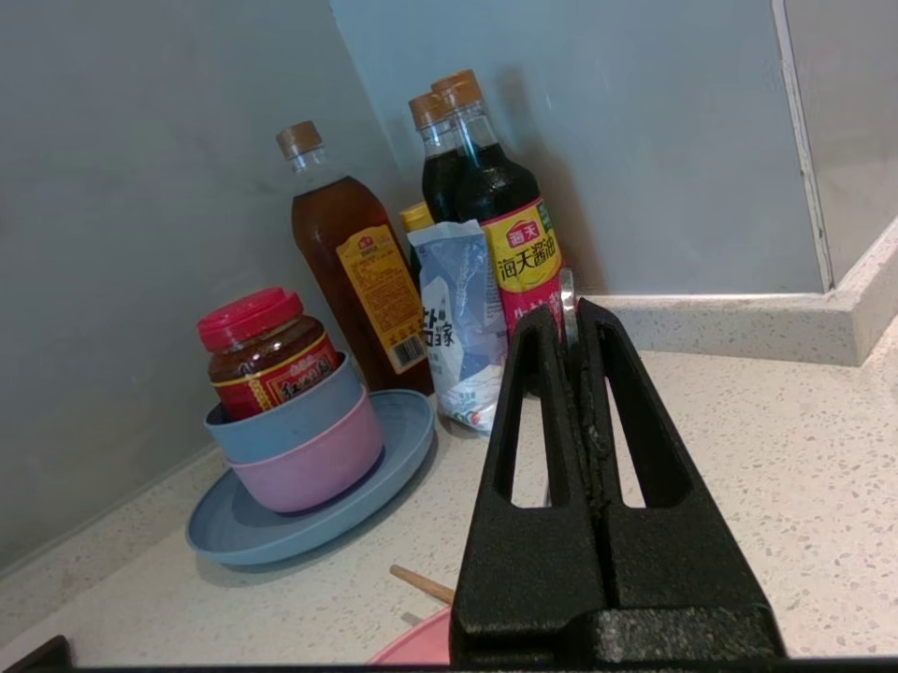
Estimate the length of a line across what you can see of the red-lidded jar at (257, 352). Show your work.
Physical size ≈ 8.4 cm
Edges: (209, 375), (320, 323)
Apparent size = √((320 − 209)² + (375 − 323)²) = 123 px
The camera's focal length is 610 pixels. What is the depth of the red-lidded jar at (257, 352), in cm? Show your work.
Depth = focal length × physical size / apparent size = 610 × 8.4 / 123 = 41.7 cm
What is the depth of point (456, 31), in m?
0.50
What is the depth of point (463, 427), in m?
0.51
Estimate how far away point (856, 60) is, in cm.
39.9
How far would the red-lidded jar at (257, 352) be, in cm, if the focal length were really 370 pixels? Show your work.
Depth = focal length × physical size / apparent size = 370 × 8.4 / 123 = 25.3 cm
